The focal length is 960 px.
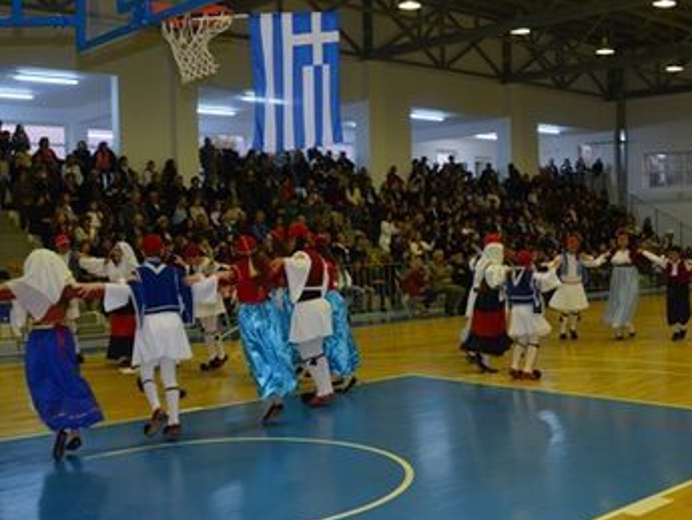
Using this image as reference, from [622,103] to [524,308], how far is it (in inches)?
1105

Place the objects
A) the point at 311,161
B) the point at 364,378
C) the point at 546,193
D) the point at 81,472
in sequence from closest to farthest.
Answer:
1. the point at 81,472
2. the point at 364,378
3. the point at 311,161
4. the point at 546,193

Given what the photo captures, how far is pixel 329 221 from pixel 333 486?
15.1 metres

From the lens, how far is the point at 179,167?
79.5ft

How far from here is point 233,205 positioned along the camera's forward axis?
71.6ft

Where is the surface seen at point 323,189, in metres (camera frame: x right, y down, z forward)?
(-0.56, -1.80, 24.50)

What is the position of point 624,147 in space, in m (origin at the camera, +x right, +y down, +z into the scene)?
(11.19, -4.50, 37.69)

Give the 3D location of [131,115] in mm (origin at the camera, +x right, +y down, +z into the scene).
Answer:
(-5217, -3528, 23645)

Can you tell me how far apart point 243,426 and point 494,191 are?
2133 centimetres

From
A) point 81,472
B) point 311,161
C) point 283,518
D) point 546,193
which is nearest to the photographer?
point 283,518

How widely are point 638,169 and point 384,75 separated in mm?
13832

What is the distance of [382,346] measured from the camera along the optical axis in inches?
634

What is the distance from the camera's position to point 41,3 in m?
20.5

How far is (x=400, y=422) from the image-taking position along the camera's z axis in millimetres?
9468

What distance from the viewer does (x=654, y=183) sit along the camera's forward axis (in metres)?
37.0

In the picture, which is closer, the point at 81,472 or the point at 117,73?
the point at 81,472

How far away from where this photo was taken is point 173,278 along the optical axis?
912cm

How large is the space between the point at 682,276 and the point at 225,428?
372 inches

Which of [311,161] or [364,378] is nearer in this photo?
[364,378]

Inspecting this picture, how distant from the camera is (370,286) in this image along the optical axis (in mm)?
21022

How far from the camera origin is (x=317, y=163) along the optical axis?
2582 cm

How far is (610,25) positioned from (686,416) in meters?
23.2

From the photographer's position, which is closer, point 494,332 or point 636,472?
point 636,472
